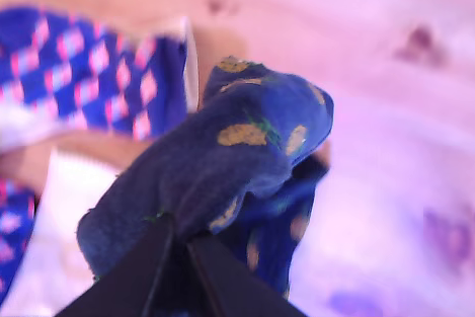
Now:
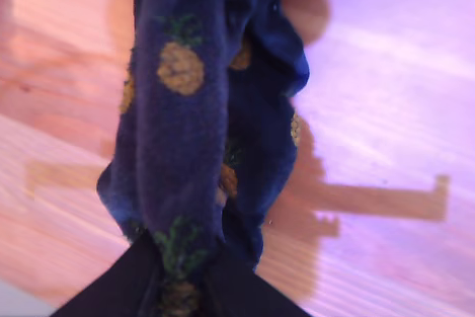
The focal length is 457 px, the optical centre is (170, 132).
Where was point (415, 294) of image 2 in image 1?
out of view
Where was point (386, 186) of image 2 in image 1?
out of view
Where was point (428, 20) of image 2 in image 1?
out of view
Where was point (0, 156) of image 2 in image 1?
out of view
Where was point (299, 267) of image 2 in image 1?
out of view
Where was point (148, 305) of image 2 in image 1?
on the gripper
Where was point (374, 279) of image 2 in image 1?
out of view
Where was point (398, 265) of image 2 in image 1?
out of view
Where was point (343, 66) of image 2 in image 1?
out of view
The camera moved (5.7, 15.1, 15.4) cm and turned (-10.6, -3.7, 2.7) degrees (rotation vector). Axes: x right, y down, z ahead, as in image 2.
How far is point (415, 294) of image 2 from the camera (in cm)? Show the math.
Same point in image 1: out of view, so can't triangulate
Estimated depth ≈ 19.3 cm
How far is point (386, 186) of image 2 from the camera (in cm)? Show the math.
Same point in image 1: out of view, so can't triangulate
Estimated depth ≈ 19.1 cm
